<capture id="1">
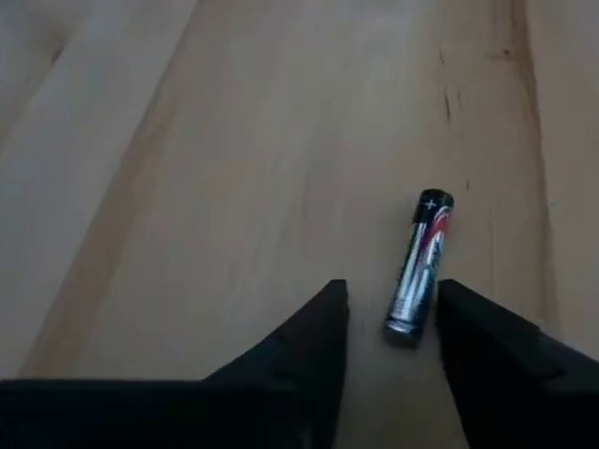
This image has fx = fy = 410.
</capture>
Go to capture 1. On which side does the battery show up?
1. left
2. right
2

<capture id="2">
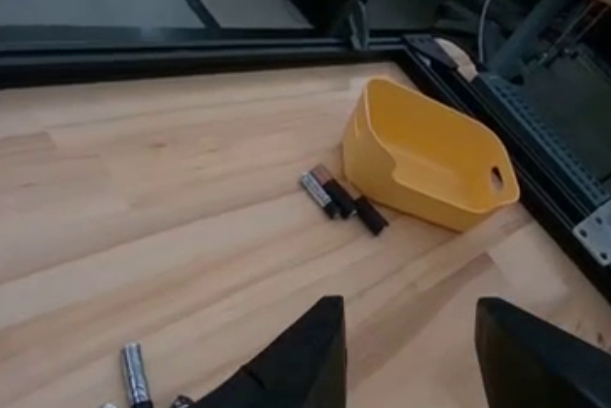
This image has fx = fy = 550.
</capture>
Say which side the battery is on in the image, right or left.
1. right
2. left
2

